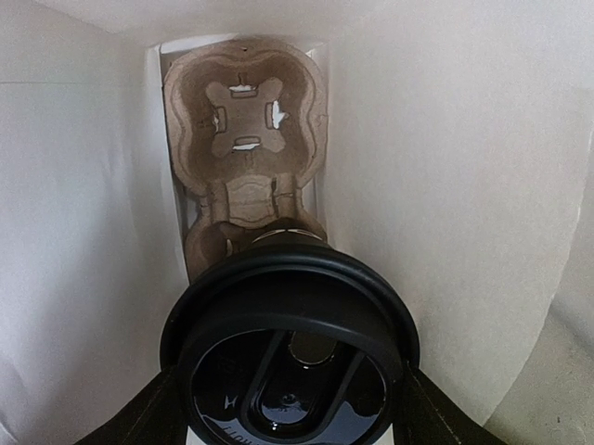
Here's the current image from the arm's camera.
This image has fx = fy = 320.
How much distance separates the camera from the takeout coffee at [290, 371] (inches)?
Roughly 3.4 inches.
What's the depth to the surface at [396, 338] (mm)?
93 millimeters from the camera.
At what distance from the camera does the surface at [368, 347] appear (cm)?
About 7.6 centimeters from the camera.
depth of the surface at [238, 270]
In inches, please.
It's roughly 3.5 inches from the lens.
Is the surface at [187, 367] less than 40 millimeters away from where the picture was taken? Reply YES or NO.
NO.
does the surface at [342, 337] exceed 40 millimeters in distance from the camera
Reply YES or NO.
YES.
